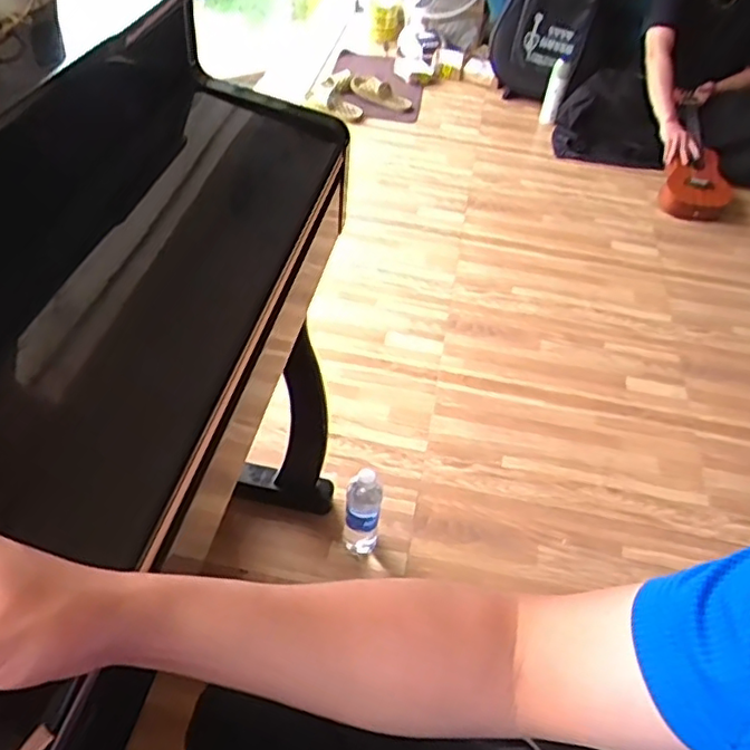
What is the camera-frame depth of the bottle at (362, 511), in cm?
118.9
